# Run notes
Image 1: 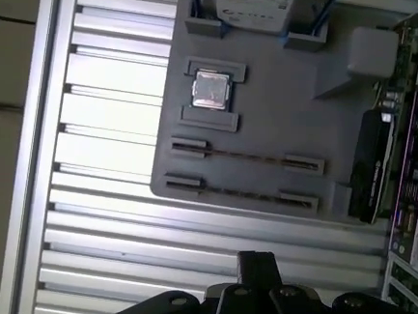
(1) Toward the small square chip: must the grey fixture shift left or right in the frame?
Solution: left
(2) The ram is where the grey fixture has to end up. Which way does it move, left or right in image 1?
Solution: left
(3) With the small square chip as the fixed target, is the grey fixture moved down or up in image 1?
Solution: up
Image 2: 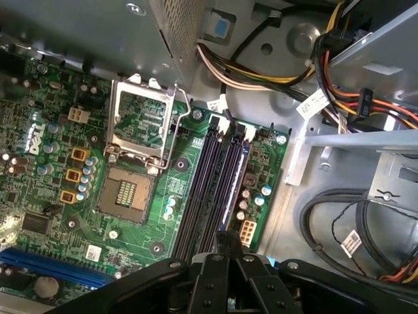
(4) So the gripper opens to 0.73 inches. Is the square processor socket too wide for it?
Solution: yep
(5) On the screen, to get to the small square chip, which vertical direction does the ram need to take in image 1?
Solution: up
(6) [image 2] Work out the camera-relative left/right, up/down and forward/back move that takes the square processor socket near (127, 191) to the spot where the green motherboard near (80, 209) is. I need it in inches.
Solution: 1.6 inches left, 0.6 inches down, 0.1 inches forward
